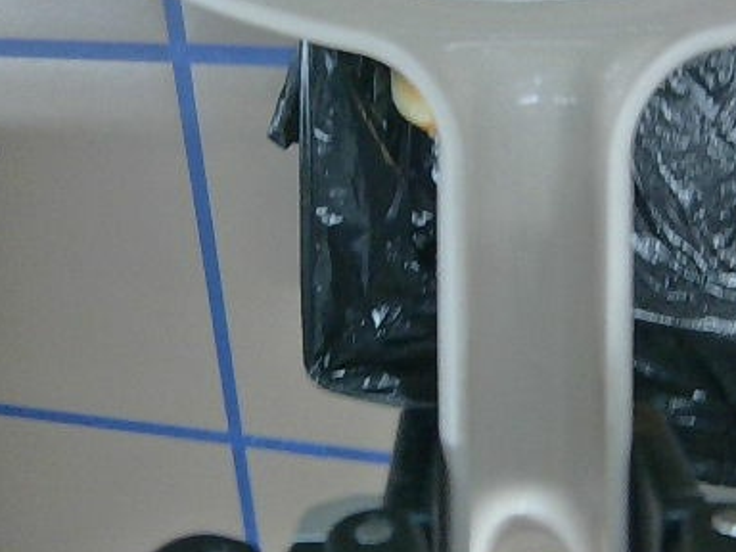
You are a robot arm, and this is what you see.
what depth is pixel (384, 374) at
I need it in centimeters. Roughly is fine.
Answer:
Pixel (384, 374) sits about 44 centimeters away.
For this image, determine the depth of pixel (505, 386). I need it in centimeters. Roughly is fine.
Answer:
Looks like 14 centimeters.
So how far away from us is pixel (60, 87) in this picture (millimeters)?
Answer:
Roughly 507 millimeters.
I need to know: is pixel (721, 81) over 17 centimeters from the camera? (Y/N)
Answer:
Y
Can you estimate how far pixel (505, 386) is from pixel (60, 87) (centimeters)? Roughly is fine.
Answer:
The distance is about 43 centimeters.
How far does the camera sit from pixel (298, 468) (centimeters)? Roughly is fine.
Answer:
Its depth is about 57 centimeters.
